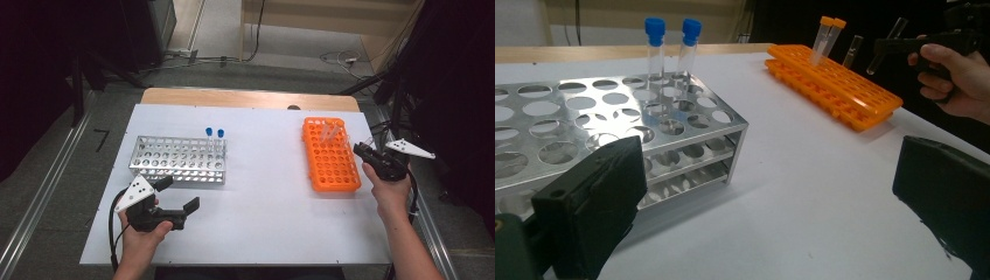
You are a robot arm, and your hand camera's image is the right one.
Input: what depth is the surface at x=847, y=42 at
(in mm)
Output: Approx. 1218 millimeters.
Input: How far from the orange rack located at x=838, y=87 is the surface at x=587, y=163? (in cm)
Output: Approx. 40.8 centimeters.
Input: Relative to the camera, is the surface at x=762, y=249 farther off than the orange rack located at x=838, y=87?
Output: No.
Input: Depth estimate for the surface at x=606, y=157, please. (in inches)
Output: Approx. 2.8 inches.
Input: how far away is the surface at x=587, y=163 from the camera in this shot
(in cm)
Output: Approx. 6.8 centimeters.
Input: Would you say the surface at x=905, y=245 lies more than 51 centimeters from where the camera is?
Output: No.
